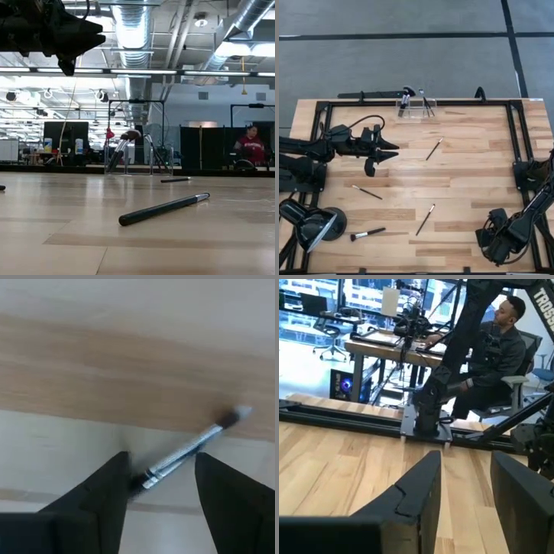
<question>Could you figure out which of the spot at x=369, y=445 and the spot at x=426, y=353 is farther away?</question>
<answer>the spot at x=426, y=353</answer>
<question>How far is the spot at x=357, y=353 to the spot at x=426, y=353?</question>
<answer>0.47 meters</answer>
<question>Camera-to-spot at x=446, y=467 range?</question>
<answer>0.56 meters</answer>
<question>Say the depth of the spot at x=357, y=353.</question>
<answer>1.84 meters</answer>
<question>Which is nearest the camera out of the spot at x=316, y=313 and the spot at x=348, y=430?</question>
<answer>the spot at x=348, y=430</answer>
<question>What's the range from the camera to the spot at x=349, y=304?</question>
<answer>3.77 meters</answer>
